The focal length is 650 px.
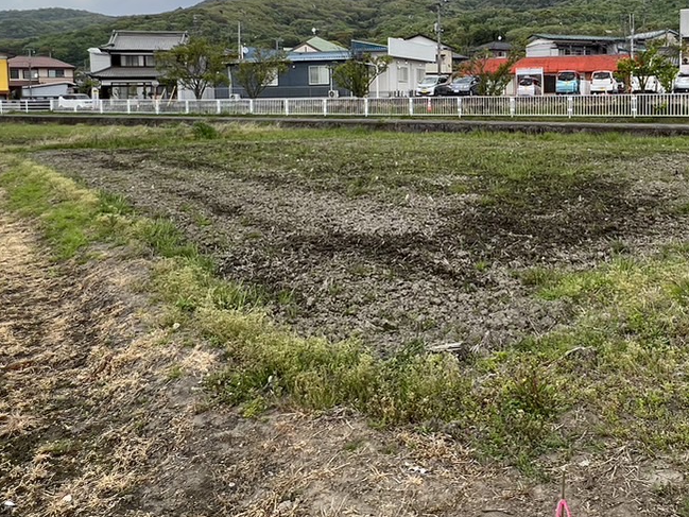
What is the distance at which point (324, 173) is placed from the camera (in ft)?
38.1

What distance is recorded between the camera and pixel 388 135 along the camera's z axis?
20446 mm

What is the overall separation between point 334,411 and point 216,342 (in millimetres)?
1145

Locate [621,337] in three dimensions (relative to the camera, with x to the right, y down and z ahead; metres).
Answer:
(1.55, 0.43, 3.53)

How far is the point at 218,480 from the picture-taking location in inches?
111

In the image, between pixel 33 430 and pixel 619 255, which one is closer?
pixel 33 430

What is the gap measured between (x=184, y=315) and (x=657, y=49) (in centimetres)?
4201

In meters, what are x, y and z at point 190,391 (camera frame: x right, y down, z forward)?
(-0.71, 0.62, 3.62)

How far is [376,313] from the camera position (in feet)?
14.6

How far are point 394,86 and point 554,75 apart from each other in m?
12.6

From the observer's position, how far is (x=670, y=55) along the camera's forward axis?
43.9 meters

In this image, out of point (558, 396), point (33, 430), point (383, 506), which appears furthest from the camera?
point (33, 430)

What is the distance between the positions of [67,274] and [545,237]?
4160mm

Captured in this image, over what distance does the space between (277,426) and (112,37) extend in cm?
6633

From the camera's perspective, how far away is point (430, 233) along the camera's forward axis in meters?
6.50

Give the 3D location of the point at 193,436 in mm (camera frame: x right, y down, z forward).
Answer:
(-606, 733, 3191)

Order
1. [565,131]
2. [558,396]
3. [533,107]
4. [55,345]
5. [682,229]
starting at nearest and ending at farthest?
[558,396] → [55,345] → [682,229] → [565,131] → [533,107]

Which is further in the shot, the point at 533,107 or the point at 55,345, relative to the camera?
the point at 533,107

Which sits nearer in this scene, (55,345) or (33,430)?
(33,430)

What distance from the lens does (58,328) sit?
191 inches

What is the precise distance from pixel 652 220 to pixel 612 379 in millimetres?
3919

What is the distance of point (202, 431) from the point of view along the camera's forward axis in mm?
3225

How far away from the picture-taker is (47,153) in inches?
702
